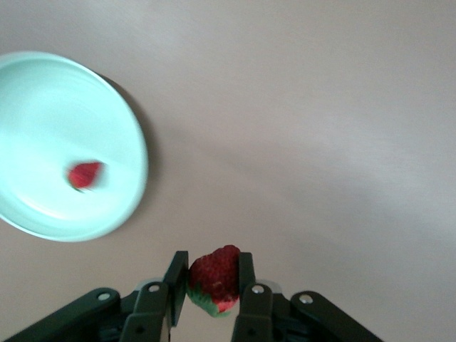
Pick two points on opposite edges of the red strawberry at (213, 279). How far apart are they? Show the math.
True size ≈ 3.2 cm
Edges: (212, 315), (214, 251)
Size in pixels = √((214 − 212)² + (315 − 251)²) = 64 px
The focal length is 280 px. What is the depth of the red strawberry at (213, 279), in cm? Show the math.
Distance from the camera = focal length × true size ÷ size in pixels = 280 × 3.2 ÷ 64 = 14.0 cm
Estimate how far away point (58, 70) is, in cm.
27.8
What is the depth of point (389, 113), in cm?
29.7
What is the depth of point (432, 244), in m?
0.338
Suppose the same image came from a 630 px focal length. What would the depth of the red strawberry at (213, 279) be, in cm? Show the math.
Distance from the camera = focal length × true size ÷ size in pixels = 630 × 3.2 ÷ 64 = 31.5 cm
